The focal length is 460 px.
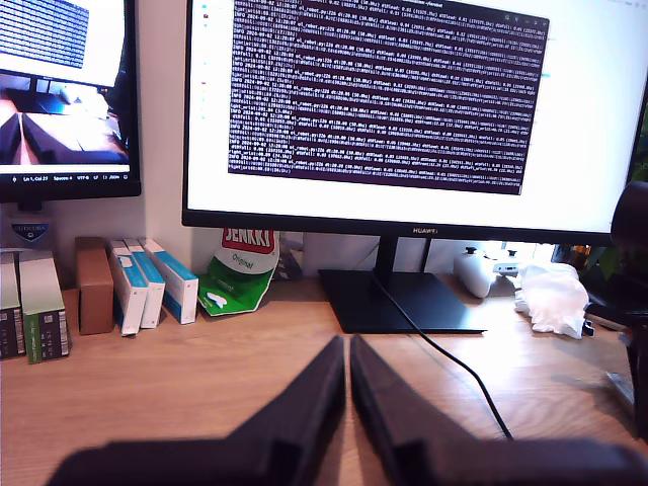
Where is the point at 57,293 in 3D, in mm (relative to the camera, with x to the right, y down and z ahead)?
(-259, 38, 429)

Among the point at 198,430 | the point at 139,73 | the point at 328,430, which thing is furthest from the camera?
the point at 139,73

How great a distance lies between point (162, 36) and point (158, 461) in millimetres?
600

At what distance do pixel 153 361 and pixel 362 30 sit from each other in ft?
1.304

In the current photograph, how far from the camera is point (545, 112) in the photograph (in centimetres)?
54.9

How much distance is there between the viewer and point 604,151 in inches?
22.78

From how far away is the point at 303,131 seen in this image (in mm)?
495

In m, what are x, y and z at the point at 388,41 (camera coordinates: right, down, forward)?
(0.056, -0.229, 0.497)

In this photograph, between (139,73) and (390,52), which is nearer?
(390,52)

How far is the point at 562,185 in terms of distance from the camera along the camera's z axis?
1.888 feet

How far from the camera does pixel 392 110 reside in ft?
1.679

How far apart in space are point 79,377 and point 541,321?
529mm

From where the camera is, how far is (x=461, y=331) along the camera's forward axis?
561 mm

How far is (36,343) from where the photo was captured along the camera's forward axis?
400 millimetres

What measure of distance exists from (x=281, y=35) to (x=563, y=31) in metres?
0.329

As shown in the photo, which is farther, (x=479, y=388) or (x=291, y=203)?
(x=291, y=203)

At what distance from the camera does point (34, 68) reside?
445 millimetres

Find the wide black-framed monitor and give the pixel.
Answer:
(417,232)
